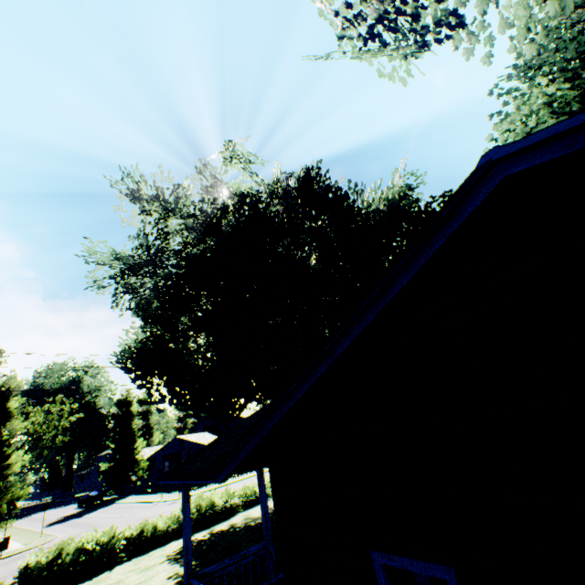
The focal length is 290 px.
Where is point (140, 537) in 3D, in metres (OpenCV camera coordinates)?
(-8.03, 12.90, 15.43)

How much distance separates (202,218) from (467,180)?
63.2ft

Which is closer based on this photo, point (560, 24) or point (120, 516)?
point (560, 24)

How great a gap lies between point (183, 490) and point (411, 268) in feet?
30.3

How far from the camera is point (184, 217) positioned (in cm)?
1819

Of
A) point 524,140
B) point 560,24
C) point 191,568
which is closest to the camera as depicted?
point 524,140

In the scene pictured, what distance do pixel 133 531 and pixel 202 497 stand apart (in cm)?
407

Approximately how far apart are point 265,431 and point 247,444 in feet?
2.16

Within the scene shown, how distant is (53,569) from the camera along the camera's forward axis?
41.5 feet

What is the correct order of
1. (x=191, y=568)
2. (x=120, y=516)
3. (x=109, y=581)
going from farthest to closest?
(x=120, y=516), (x=109, y=581), (x=191, y=568)

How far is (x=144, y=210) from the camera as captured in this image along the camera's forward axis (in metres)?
18.8

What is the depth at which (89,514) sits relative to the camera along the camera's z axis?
32938 mm

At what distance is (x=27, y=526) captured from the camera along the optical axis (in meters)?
34.0

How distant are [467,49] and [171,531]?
25.0m

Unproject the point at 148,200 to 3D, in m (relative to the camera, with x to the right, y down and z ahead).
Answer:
(-8.92, -5.69, 18.12)

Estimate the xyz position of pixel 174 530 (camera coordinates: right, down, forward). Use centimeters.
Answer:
(-670, 1348, 1656)

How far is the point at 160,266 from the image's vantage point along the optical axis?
16.0m

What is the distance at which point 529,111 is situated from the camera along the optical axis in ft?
36.3

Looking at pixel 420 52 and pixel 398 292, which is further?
pixel 420 52

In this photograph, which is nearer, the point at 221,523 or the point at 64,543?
the point at 64,543

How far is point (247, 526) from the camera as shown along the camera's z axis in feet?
51.0

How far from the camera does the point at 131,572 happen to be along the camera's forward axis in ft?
41.1

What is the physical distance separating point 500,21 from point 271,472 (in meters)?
12.4
